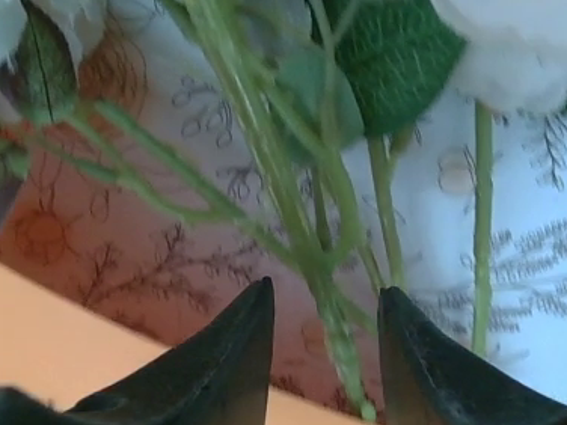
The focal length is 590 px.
The image puts point 186,326 at a depth of 7.8 inches.
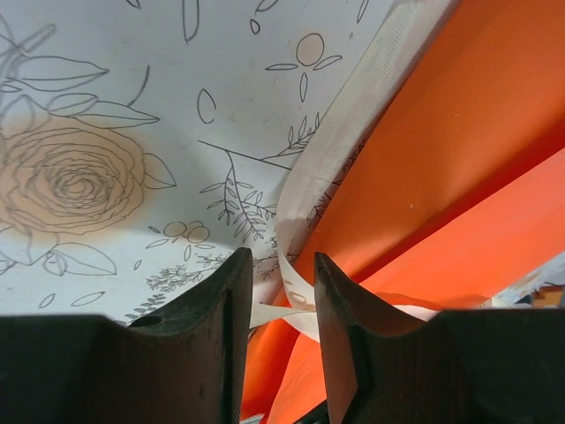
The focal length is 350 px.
The image puts point 299,176 at a depth of 5.3 inches.
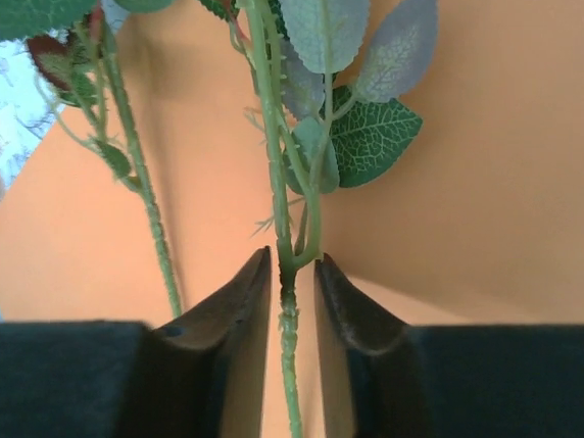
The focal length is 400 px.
The image puts point 67,191 at a depth of 9.6 inches.
